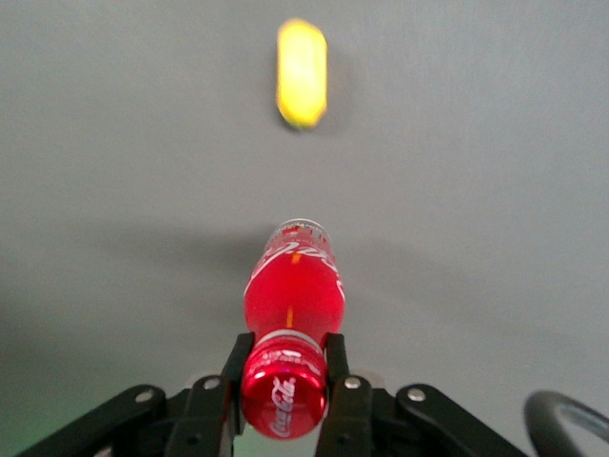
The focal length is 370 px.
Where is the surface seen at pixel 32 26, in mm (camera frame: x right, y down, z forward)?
(-254, -187, 335)

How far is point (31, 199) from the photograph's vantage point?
379 mm

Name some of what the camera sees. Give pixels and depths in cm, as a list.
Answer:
- bottle (292,296): 15.6 cm

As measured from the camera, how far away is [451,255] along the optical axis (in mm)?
382

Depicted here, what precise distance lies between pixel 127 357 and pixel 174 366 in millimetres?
57

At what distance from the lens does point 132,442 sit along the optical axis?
96 millimetres

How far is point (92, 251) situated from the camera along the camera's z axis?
393 mm

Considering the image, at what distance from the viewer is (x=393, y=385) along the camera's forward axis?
0.427 metres

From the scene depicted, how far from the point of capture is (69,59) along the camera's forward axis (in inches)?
13.46

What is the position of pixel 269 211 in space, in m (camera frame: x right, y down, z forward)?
(-0.040, -0.018, 0.376)

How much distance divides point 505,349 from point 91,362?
1.575 feet

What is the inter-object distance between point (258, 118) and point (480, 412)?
421 millimetres

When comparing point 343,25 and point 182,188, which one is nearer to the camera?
point 343,25

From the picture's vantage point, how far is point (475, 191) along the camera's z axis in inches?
14.34

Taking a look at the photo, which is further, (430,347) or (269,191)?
(430,347)

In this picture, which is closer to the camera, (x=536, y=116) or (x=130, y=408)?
(x=130, y=408)

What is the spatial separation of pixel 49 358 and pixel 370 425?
1.600 feet

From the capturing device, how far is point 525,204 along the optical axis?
1.201 feet
